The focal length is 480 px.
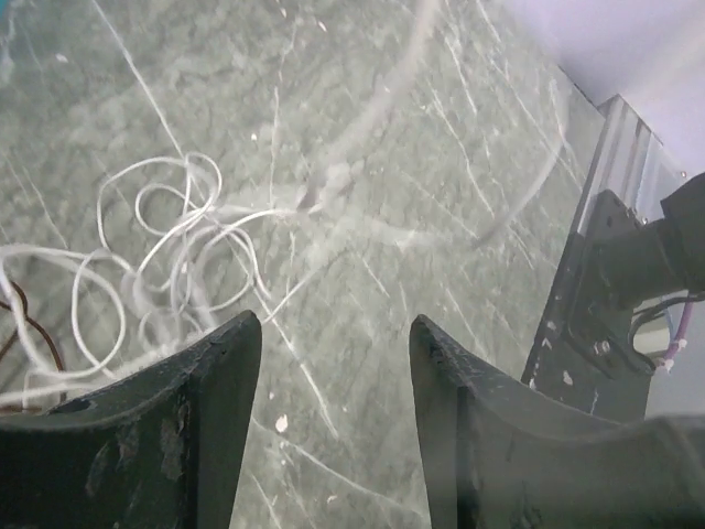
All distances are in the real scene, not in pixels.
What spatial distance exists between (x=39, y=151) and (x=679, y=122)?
2.238 feet

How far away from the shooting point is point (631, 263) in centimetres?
39.8

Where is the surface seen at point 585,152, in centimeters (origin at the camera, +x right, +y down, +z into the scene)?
(25.2, -12.1, 51.2)

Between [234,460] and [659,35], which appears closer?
[234,460]

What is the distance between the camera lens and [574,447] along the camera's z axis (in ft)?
0.137

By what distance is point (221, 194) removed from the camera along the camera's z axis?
0.897ft

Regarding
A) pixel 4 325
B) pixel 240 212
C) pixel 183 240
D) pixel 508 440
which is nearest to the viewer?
pixel 508 440

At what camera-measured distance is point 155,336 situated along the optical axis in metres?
0.229

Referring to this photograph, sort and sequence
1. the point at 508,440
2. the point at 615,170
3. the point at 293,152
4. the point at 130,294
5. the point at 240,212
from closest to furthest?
the point at 508,440
the point at 130,294
the point at 240,212
the point at 293,152
the point at 615,170

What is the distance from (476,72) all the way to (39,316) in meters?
0.413

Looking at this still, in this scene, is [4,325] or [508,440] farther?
[4,325]

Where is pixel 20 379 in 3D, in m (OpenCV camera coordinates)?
(-0.139, 0.048, 0.196)

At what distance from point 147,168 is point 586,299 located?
354mm

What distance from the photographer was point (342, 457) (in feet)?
0.839

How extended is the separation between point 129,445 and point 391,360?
24.0 cm

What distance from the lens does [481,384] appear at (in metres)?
0.089

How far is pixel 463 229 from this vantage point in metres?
0.367

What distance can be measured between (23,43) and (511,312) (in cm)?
35.0

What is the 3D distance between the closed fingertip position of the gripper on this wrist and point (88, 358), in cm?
13.1

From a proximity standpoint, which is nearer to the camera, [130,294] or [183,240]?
[130,294]

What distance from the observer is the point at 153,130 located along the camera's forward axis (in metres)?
0.266

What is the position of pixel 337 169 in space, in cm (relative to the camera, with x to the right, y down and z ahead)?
(-1.0, -6.5, 32.4)

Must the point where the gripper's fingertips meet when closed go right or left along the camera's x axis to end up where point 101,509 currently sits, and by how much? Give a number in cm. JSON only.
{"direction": "left", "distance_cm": 2.5}

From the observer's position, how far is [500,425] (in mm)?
66

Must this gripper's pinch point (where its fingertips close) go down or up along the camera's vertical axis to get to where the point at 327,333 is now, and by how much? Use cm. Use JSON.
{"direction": "down", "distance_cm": 2.2}

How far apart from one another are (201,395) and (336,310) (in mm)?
196

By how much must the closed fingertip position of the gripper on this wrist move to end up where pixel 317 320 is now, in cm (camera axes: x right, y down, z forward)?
(-1.4, 1.4, 12.7)
